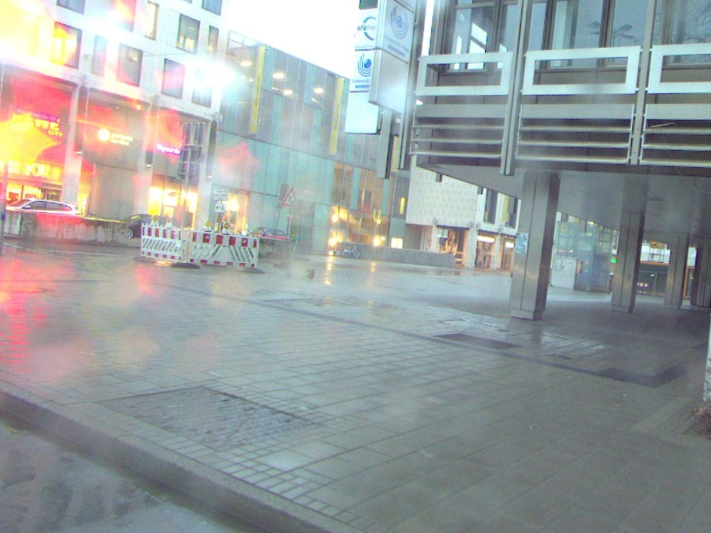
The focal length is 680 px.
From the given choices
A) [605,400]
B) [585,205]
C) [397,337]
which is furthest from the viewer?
[585,205]

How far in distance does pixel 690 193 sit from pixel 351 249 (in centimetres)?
4945

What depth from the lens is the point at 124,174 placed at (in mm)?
55322

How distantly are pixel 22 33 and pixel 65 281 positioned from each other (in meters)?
4.17

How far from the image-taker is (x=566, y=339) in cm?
1192

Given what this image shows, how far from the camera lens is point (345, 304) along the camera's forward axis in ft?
46.4

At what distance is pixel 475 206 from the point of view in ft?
244

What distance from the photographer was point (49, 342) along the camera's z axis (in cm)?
770

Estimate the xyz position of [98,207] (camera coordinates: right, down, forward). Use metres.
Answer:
(-18.58, -4.19, 54.22)

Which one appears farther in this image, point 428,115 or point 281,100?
point 281,100

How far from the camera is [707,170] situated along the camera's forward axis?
37.6ft

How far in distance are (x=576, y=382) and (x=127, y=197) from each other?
52.1 m

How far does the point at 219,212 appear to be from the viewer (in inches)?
907

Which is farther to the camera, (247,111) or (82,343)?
(247,111)

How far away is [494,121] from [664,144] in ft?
13.3

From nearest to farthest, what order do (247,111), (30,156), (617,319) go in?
(617,319)
(30,156)
(247,111)

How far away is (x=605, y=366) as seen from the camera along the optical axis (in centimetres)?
922

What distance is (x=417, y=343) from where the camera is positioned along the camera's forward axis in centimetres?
965

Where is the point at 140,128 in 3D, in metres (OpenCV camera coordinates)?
(-16.12, -10.20, 55.72)

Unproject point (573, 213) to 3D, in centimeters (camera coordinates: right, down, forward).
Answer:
(784, -183, 2341)

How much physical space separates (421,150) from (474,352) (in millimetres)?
7536

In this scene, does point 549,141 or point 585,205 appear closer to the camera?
point 549,141

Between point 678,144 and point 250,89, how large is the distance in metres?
55.1
